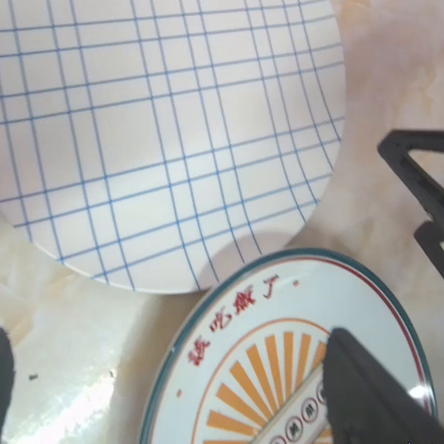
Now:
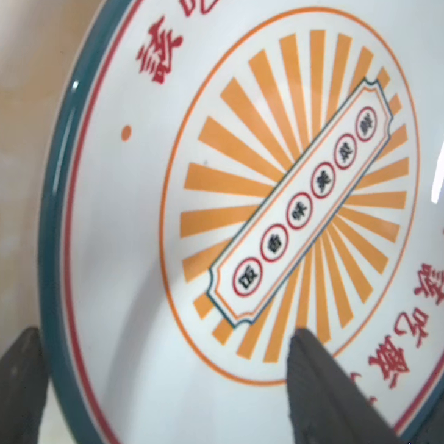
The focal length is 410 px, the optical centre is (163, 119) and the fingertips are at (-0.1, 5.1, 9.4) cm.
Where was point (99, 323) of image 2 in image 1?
out of view
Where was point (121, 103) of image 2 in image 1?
[178, 378]
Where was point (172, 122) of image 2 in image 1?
[202, 386]
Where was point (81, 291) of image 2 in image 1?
out of view
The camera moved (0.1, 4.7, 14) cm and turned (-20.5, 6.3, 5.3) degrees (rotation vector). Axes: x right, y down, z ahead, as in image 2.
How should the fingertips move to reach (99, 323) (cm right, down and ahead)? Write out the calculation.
Match in image 1: out of view, so can't triangulate
Depth by eye: about 10.3 cm
Right of the camera: about -1.6 cm
Down from the camera: about 4.8 cm
From the fingertips = (right, down, depth) - fingertips = (-1.6, 4.8, 10.3) - (-0.1, 5.1, 9.4) = (-1.5, -0.3, 0.9) cm
If I closed now, would that point be between the fingertips? maybe
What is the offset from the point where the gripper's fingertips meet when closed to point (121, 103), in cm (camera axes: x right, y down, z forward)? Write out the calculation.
Match in image 1: (178, 378)
Lens distortion: small, but non-square pixels can throw off triangulation
Depth by eye: about 9.6 cm
Right of the camera = (x - centre x) * depth / focal length = (121 - 163) * 9.6 / 410 = -1.0 cm
Down from the camera = (y - centre y) * depth / focal length = (103 - 119) * 9.6 / 410 = -0.4 cm
From the fingertips = (right, down, depth) - fingertips = (-1.0, -0.4, 9.6) - (-0.1, 5.1, 9.4) = (-0.9, -5.5, 0.2) cm
If I closed now, would that point be between the fingertips? no
